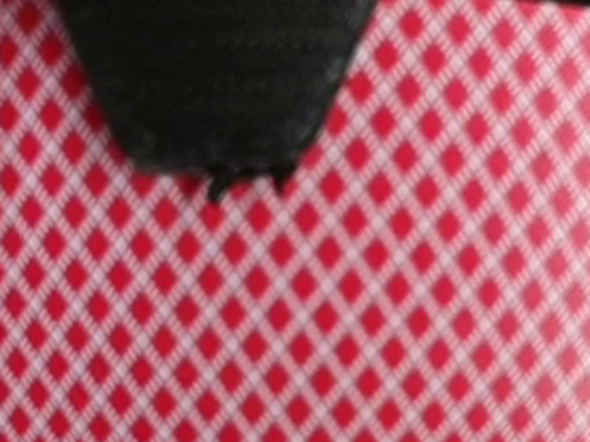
Question: Find the depth of the spot at pixel (159, 325). Report lengths in inches. Leave out the unit.
Answer: 2.4

Question: Give an estimate of the distance between the spot at pixel (159, 325) and the spot at pixel (415, 30). Report lengths in inches. Leave out the unit.
Answer: 1.3

Question: I'd like the distance from the camera to the spot at pixel (236, 366). Report lengths in inches. Leave out the unit.
Answer: 2.4

Question: How much distance separates the camera from the spot at pixel (415, 30) in inches? Leave out the unit.
Answer: 2.3

